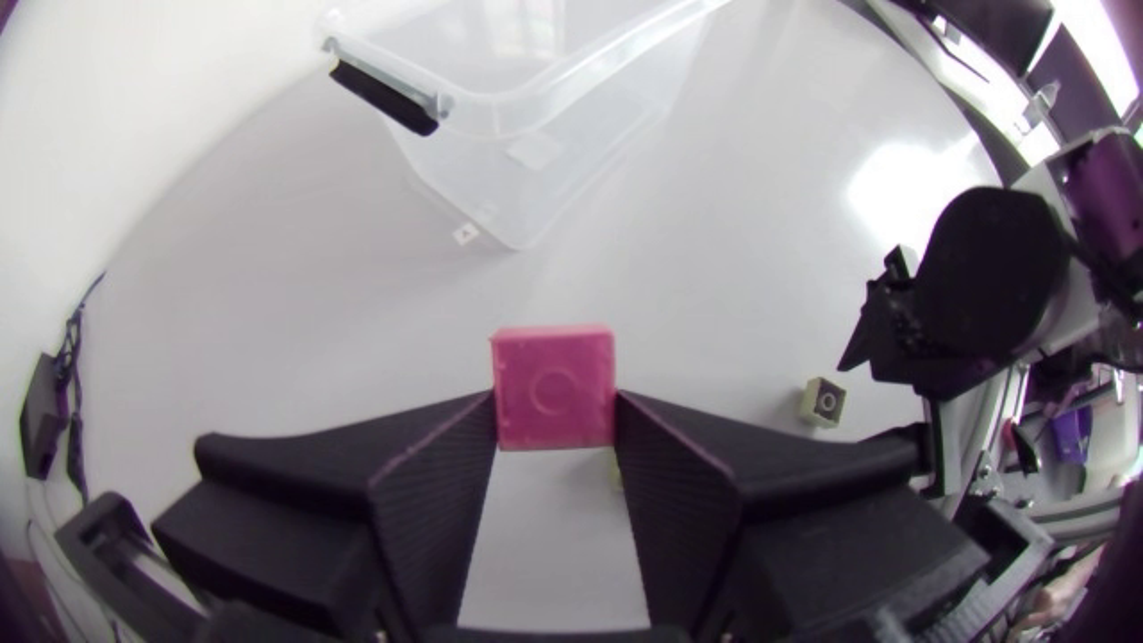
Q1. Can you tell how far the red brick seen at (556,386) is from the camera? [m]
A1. Approx. 0.10 metres.

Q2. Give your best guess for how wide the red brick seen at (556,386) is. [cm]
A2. Approx. 3 centimetres.

